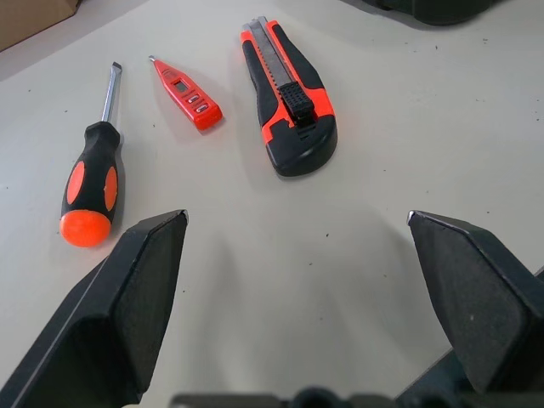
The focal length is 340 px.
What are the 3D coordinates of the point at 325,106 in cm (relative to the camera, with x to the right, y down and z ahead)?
(2.4, -4.4, 15.0)

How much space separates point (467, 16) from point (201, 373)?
0.22 meters

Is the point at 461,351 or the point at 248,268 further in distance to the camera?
the point at 248,268

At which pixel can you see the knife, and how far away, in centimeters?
(288, 94), 15.7 centimeters

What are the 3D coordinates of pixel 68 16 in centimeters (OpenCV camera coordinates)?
(-17.6, -16.3, 28.6)

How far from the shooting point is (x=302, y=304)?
0.374 feet

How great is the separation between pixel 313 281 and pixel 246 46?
14.5 centimetres

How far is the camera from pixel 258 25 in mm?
202

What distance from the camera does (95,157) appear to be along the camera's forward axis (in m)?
0.16

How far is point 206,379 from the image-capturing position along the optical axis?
0.348 ft

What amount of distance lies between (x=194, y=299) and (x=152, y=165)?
0.08 m

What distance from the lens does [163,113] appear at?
0.19 meters

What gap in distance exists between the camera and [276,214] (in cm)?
13.6

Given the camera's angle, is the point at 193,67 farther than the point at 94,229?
Yes

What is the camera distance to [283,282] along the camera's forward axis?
0.394 feet

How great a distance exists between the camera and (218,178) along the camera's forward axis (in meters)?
0.15

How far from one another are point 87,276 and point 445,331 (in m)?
0.09

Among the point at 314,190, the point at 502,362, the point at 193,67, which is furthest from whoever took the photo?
the point at 193,67
